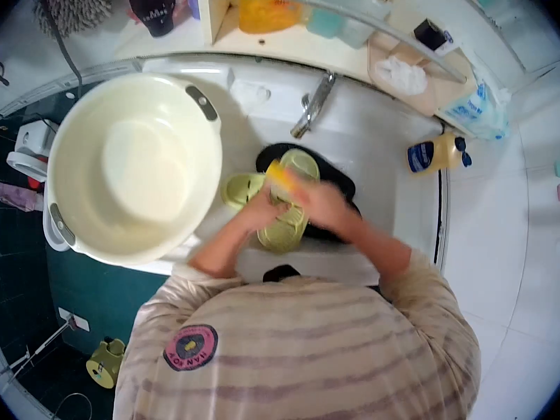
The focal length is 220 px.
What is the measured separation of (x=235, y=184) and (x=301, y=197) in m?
0.161

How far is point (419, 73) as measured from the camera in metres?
0.237

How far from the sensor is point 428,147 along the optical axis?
404 millimetres

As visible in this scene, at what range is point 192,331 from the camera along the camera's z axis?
0.200 meters

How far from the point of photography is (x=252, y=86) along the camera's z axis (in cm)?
40.3

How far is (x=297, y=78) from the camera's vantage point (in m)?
0.404

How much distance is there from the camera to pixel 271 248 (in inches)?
16.72

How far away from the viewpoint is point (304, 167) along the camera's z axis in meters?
0.481

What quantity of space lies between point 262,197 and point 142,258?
0.251 metres

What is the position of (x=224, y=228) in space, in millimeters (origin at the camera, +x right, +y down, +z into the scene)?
(-95, 32, 363)

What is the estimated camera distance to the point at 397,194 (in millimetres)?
520

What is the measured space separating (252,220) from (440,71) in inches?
16.81

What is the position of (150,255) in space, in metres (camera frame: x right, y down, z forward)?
(-0.217, 0.077, 0.310)

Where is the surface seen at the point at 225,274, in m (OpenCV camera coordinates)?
(-0.090, 0.107, 0.341)

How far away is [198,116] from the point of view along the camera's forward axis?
0.319 m
